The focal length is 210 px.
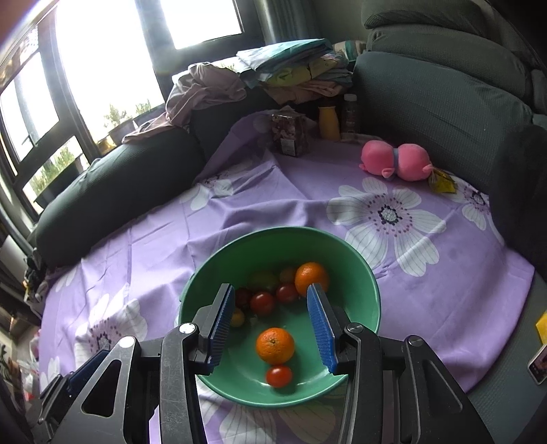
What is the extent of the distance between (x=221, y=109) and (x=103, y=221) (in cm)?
50.4

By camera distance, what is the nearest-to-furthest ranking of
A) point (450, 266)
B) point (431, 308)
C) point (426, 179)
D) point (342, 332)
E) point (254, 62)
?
point (342, 332) → point (431, 308) → point (450, 266) → point (426, 179) → point (254, 62)

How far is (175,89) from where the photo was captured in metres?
0.50

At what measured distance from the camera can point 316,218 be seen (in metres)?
0.36

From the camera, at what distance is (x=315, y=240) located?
0.811 feet

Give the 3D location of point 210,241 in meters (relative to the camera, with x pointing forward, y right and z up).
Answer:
(0.366, -0.112, -0.013)

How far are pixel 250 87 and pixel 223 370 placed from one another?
68.0cm

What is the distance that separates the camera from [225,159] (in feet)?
1.86

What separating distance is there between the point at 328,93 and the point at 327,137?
0.15m

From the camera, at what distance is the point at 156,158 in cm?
52.0

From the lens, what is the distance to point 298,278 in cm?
24.8

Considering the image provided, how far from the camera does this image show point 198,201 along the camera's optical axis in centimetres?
49.0

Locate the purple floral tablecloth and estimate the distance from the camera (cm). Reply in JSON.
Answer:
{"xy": [308, 205], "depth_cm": 36.2}

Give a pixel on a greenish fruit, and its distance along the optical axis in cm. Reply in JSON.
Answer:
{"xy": [262, 281], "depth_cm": 27.3}

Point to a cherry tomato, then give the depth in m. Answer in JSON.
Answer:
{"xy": [279, 376], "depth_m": 0.180}

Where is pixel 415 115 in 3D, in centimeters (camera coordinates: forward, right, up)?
(41.2, 39.1, 32.8)

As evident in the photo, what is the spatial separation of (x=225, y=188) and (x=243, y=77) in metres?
0.36

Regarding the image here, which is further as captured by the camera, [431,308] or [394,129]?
[394,129]

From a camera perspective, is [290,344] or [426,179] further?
[426,179]

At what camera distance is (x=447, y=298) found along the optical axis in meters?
0.21
